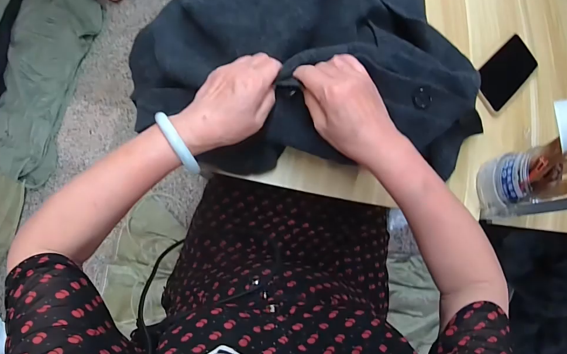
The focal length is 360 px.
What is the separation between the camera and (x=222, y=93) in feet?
1.063

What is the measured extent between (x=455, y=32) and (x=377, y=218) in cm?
33.7

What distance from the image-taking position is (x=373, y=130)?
12.88 inches

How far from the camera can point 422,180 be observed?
32.8 cm

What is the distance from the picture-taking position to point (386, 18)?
443 millimetres

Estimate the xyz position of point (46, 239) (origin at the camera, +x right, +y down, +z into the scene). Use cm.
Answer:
(-19.2, 6.0, 25.1)

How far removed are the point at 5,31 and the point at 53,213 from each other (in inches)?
57.74

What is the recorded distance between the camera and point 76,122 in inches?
44.81

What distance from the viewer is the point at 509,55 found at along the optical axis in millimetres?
494

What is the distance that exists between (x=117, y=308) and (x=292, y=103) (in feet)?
3.174

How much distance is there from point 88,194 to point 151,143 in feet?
0.239

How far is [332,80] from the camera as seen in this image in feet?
1.070

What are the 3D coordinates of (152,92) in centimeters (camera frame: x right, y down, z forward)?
(-16.1, -10.3, 41.6)

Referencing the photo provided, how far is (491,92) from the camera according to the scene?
19.28 inches

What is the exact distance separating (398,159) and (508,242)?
3.266 feet

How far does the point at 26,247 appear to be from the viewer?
0.247 meters

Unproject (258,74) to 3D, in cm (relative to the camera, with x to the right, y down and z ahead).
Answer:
(-2.2, -9.6, 33.0)

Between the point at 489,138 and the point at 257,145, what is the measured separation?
0.360 meters
